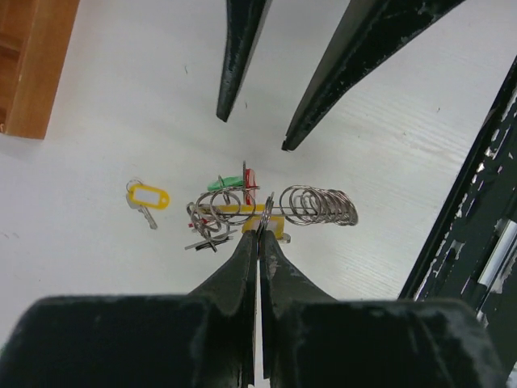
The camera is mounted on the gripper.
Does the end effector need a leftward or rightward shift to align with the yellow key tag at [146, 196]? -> left
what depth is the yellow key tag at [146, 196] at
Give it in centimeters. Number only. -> 35.8
